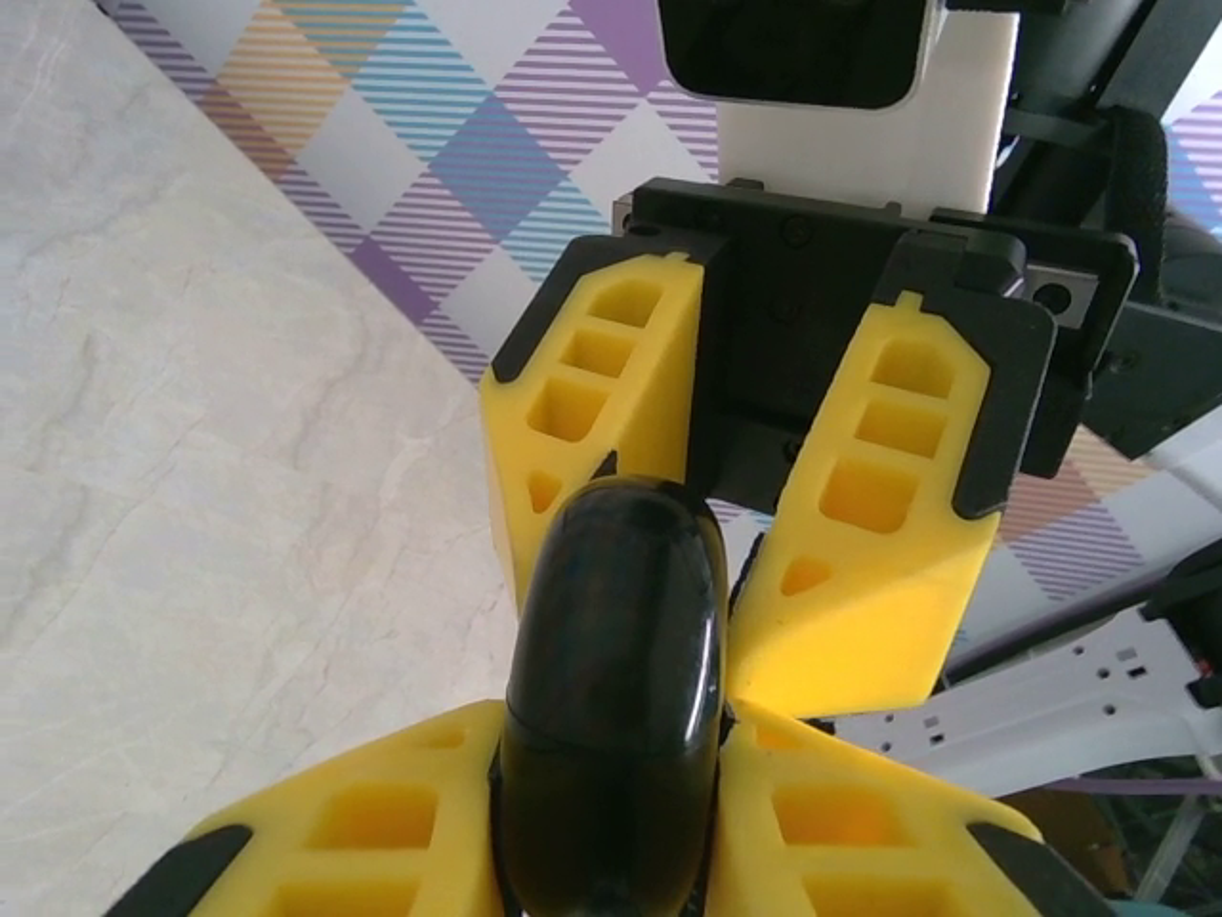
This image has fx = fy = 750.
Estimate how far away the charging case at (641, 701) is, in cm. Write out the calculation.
Real size ≈ 1.9 cm
Endpoints: (506, 690), (721, 708)
Size in the image = √((721 - 506)² + (708 - 690)²) = 216 px
Depth = focal length × real size / size in the image = 750 × 1.9 / 216 = 6.6 cm
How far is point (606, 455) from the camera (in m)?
0.105
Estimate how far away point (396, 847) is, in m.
0.067
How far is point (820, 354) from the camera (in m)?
0.146
